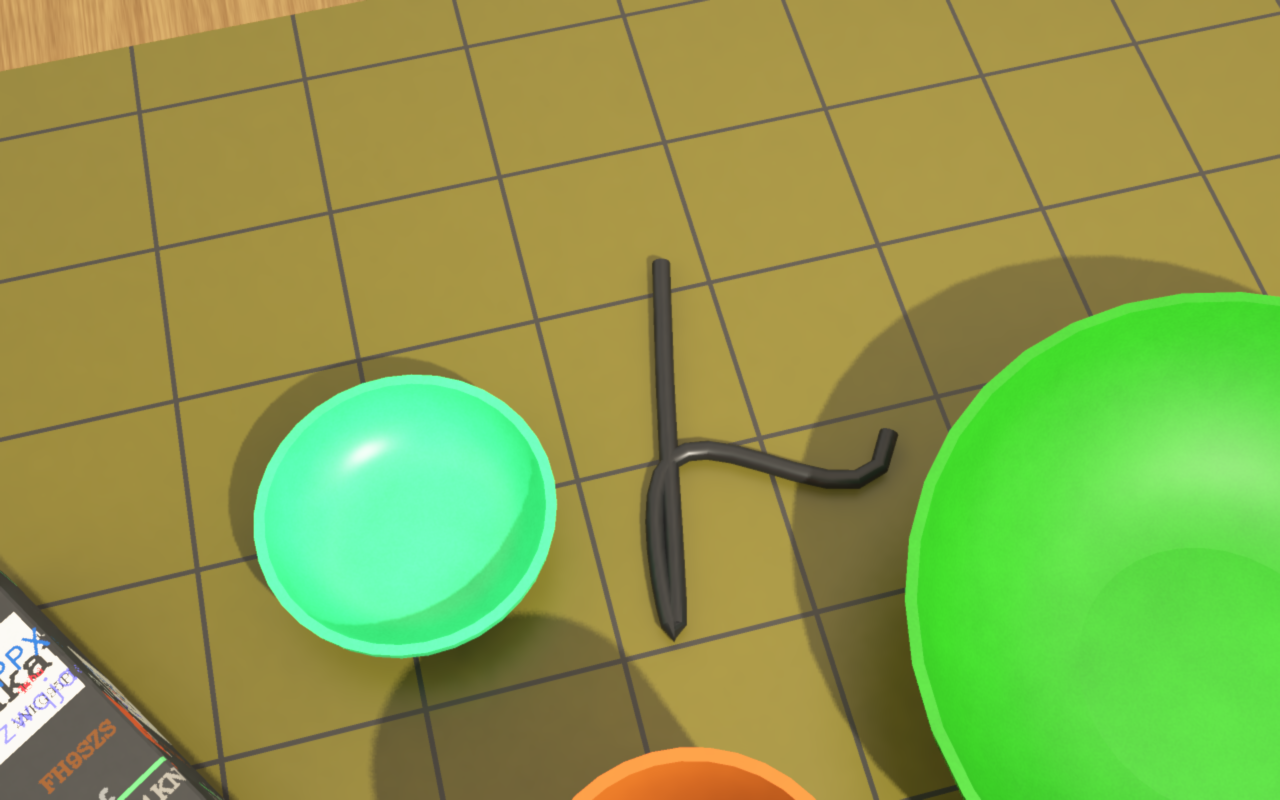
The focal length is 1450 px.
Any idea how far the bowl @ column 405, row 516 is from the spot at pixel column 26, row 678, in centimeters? 12.0
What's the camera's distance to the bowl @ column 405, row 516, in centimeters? 43.5
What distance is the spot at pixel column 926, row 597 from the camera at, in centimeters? 38.6
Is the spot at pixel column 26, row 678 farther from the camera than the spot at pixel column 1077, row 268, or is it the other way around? spot at pixel column 1077, row 268
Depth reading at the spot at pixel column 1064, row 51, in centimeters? 51.8
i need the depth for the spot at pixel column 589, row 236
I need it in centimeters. 48.4
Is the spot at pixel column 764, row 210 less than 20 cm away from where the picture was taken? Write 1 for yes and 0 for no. 0
